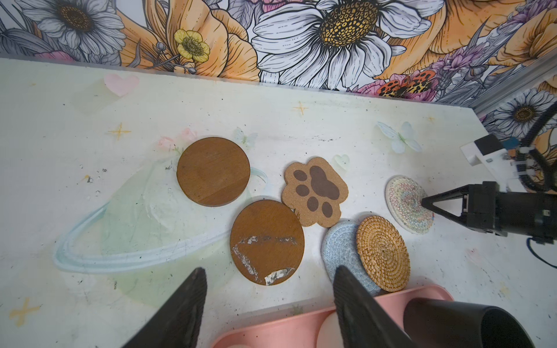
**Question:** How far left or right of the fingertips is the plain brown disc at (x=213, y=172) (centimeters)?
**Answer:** 8.6 to the left

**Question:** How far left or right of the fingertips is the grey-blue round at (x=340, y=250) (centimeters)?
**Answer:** 11.1 to the right

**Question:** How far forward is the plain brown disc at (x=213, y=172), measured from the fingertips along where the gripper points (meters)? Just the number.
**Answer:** 0.208

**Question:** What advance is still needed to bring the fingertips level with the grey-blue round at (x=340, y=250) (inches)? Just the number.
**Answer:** 6.2

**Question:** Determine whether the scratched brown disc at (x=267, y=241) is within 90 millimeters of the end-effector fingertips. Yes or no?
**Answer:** no

